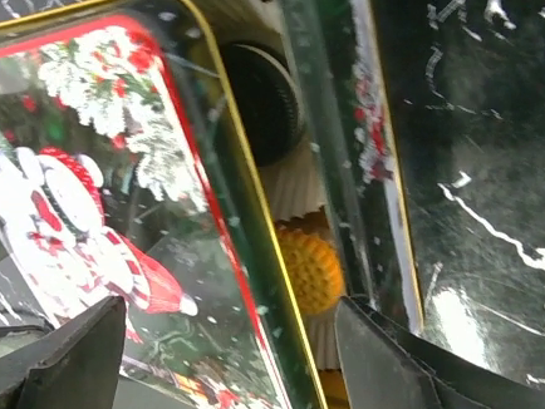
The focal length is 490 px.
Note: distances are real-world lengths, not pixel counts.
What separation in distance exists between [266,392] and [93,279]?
8.2cm

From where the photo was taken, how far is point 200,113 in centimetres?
12.5

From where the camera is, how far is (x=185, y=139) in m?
0.127

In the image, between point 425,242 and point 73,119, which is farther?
point 425,242

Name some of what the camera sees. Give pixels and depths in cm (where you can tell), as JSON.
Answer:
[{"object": "black cookie", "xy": [261, 94]}, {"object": "snowman lid", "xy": [104, 188], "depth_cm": 15.5}, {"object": "tin", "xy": [381, 163]}, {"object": "orange cookie", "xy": [313, 270]}]

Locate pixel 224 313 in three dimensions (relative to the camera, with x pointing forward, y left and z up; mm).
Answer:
(156, 16, -35)

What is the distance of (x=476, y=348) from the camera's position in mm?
212

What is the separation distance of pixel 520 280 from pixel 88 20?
0.168 m

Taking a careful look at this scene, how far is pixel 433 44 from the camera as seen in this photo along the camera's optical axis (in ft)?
0.512

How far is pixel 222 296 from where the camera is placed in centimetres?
15.2

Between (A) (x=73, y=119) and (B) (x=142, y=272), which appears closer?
(A) (x=73, y=119)

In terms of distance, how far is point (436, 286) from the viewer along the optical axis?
0.670ft

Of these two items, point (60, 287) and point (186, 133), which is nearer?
point (186, 133)

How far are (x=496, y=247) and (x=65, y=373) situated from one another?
15.2cm

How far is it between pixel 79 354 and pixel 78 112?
74mm

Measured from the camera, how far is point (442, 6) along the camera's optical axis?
0.490 feet

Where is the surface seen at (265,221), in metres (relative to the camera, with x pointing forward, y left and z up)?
(0.143, 0.002, -0.005)

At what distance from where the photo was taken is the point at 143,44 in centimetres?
11.8
